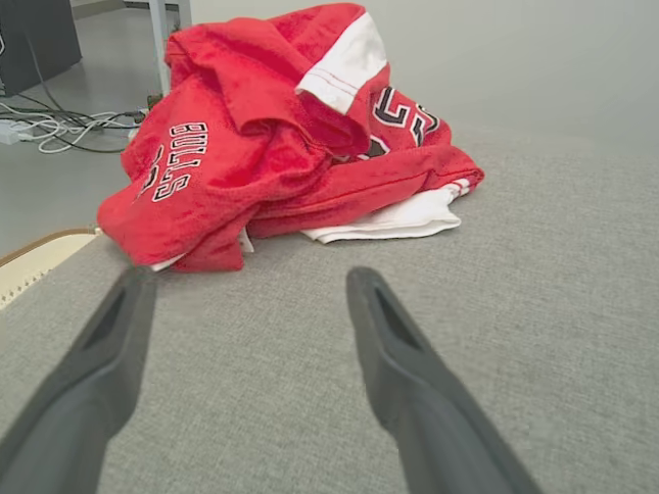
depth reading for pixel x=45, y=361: 24.5 centimeters
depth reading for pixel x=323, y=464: 19.8 centimeters
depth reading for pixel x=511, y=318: 25.5 centimeters
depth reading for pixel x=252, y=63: 33.1 centimeters
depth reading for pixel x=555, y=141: 45.3 centimeters
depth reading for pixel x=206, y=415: 21.5 centimeters
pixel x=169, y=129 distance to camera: 31.0 centimeters
